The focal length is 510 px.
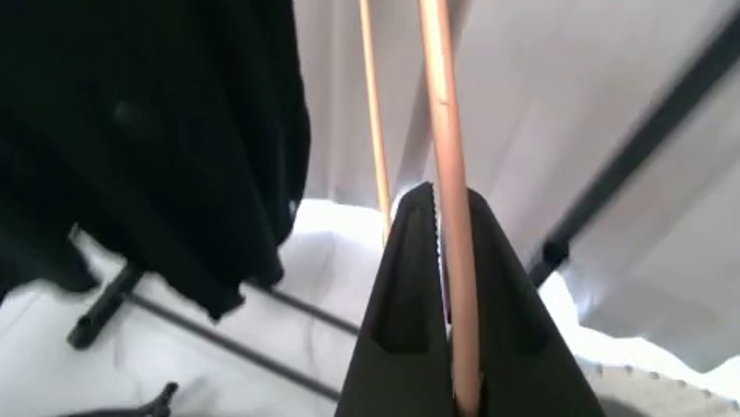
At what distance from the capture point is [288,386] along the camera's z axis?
42.77 inches

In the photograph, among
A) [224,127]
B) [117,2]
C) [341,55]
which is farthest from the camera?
[341,55]

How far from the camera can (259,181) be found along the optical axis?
690 mm

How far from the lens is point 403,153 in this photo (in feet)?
3.57

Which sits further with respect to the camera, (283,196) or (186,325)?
(186,325)

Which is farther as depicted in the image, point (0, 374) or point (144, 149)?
point (0, 374)

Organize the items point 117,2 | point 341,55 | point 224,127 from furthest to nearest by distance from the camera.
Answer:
1. point 341,55
2. point 224,127
3. point 117,2

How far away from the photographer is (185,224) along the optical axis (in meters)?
0.60

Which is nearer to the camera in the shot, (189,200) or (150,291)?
(189,200)

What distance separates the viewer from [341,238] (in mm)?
1264

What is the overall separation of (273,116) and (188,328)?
2.231 feet

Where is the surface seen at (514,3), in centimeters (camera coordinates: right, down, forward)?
(21.3, -30.0, 72.5)

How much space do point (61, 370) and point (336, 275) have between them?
0.61 meters

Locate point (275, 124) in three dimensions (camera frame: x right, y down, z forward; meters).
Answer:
(-0.119, -0.107, 0.646)

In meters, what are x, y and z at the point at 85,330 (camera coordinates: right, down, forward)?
(-0.601, 0.258, 1.084)

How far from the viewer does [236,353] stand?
111.1 centimetres

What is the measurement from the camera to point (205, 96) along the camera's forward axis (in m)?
0.52

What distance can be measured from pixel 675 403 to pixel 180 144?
75.0 centimetres

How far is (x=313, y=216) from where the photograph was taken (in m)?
1.29

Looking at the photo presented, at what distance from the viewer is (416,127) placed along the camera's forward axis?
3.283 ft

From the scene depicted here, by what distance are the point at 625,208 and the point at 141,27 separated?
0.85 metres

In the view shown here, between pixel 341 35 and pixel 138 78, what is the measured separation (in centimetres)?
49.5

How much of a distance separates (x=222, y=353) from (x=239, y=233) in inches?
21.09
